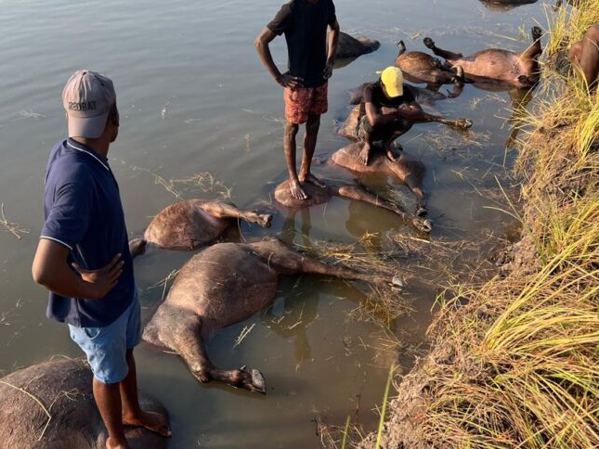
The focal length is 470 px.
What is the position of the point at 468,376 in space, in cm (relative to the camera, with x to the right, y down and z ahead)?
(77, 69, 217)

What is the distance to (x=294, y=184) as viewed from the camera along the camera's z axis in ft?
17.5

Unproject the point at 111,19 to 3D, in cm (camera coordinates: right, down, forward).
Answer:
(-457, -500, 1122)

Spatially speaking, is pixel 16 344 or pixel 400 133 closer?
pixel 16 344

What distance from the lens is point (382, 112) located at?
19.1 feet

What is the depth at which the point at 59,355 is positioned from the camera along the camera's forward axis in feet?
11.5

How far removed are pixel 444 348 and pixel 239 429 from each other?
4.70 ft

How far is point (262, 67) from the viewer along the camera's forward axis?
9.05m

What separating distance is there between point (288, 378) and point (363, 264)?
1444 millimetres

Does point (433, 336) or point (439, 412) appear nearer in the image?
point (439, 412)

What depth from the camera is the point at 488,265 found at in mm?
4317

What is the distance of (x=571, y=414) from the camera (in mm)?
1811

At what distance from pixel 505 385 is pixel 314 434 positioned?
1390mm

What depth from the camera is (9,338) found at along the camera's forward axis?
3720 millimetres

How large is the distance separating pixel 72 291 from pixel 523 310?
218 centimetres

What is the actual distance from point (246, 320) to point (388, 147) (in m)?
3.15

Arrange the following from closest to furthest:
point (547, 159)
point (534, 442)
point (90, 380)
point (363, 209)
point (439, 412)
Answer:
1. point (534, 442)
2. point (439, 412)
3. point (90, 380)
4. point (547, 159)
5. point (363, 209)

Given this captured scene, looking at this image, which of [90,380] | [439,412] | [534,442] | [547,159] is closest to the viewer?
[534,442]

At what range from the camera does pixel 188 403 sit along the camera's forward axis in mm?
3203

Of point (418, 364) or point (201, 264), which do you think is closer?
point (418, 364)

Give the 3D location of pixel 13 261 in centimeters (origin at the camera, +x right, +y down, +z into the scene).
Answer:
(-281, 36, 449)

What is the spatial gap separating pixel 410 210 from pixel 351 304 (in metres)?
1.72

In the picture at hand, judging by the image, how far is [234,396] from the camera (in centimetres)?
324
